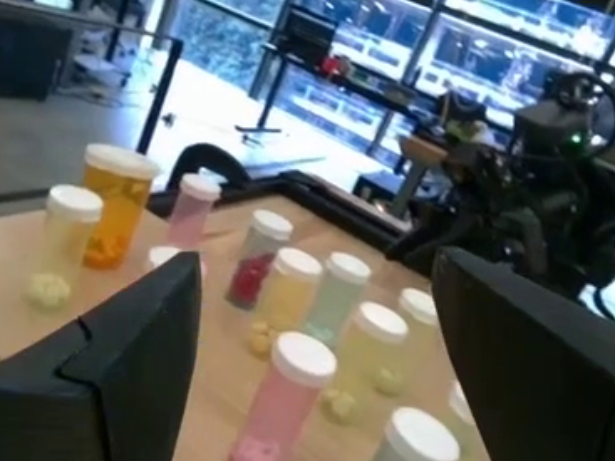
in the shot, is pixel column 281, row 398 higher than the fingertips No.
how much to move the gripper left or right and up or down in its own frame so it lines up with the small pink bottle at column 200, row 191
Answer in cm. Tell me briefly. Shift 5 cm left and 7 cm down.
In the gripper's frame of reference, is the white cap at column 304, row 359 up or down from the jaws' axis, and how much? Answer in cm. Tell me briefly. It's 9 cm down.
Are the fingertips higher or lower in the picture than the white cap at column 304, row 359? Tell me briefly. In the picture, the fingertips appear higher than the white cap at column 304, row 359.
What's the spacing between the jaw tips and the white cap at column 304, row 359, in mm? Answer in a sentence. The straight-line distance between the gripper tips and the white cap at column 304, row 359 is 119 mm.
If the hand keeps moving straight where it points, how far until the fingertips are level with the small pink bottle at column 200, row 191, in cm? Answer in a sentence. The forward distance from the fingertips along the gripper's pointing direction to the small pink bottle at column 200, row 191 is 24 cm.
